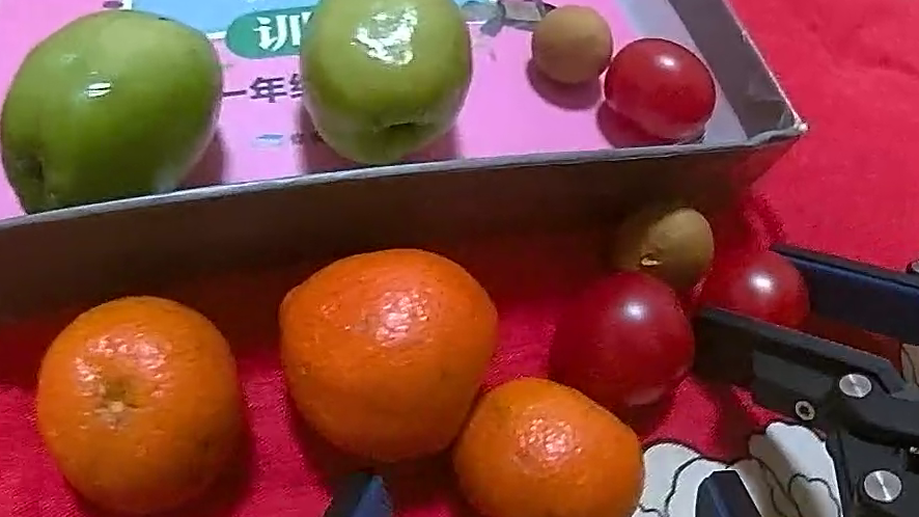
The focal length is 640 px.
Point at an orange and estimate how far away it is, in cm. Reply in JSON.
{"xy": [389, 338], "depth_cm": 10.8}
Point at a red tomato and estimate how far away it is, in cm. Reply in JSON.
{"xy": [660, 85], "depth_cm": 16.1}
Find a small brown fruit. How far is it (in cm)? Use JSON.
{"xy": [574, 38], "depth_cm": 16.5}
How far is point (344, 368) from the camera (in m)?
0.106
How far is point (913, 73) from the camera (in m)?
0.273
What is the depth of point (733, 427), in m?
0.159
